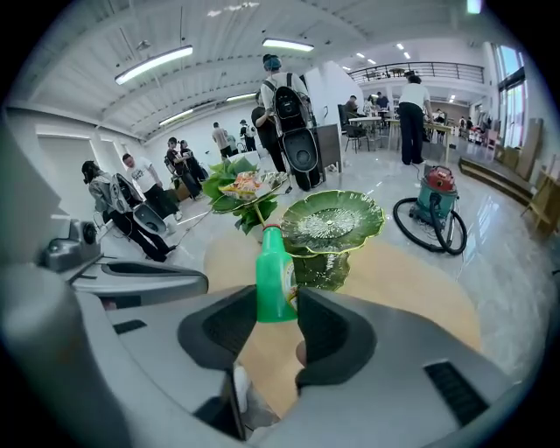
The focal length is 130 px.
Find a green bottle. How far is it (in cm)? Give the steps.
Pixel: (274, 279)
Edge pixels: (255, 273), (294, 273)
Span in the image = 294 − 255 = 39 px
Actual span ≈ 3.3 cm
Distance from the camera = focal length × actual span ÷ span in the image = 130 × 3.3 ÷ 39 = 11.0 cm
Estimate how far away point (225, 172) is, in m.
0.349
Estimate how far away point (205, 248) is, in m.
1.382
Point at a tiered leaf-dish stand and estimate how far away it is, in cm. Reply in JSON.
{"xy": [333, 224], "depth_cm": 26.2}
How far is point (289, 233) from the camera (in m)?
0.250
